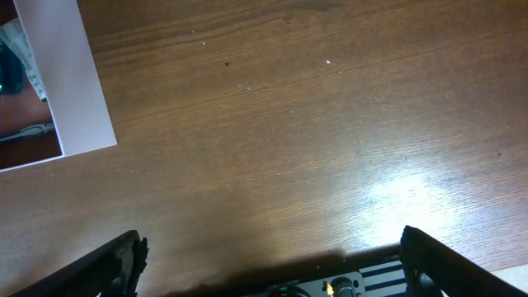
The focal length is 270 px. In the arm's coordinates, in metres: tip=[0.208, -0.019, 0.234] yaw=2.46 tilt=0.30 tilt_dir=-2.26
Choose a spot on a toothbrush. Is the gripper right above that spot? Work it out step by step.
Toothbrush: at (39, 129)
Spot straight below the gripper: (262, 151)
Gap right in the image ≈ -0.283 m
Gap up in the image ≈ 0.028 m
Image right, in the arm's axes = (cos(yaw), sin(yaw)) = (cos(2.46), sin(2.46)) = (-0.777, 0.630)
Image up, in the arm's axes = (-sin(yaw), cos(yaw)) = (-0.630, -0.777)
Move = gap right * image right + gap up * image up = -0.283 * (-0.777, 0.630) + 0.028 * (-0.630, -0.777) = (0.202, -0.200) m
Goal = tip + move = (0.208, -0.019) + (0.202, -0.200) = (0.410, -0.219) m
Distance to move = sqrt(0.202^2 + (-0.200)^2) = 0.284 m
Lined up (within 0.02 m)? 0.284 >= 0.02, so no
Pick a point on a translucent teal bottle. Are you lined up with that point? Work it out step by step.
Translucent teal bottle: at (15, 78)
Spot straight below the gripper: (262, 151)
Gap right in the image ≈ -0.290 m
Gap up in the image ≈ 0.088 m
Image right, in the arm's axes = (cos(yaw), sin(yaw)) = (cos(2.46), sin(2.46)) = (-0.777, 0.630)
Image up, in the arm's axes = (-sin(yaw), cos(yaw)) = (-0.630, -0.777)
Move = gap right * image right + gap up * image up = -0.290 * (-0.777, 0.630) + 0.088 * (-0.630, -0.777) = (0.170, -0.251) m
Goal = tip + move = (0.208, -0.019) + (0.170, -0.251) = (0.378, -0.270) m
Distance to move = sqrt(0.170^2 + (-0.251)^2) = 0.303 m
Lined up (within 0.02 m)? 0.303 >= 0.02, so no
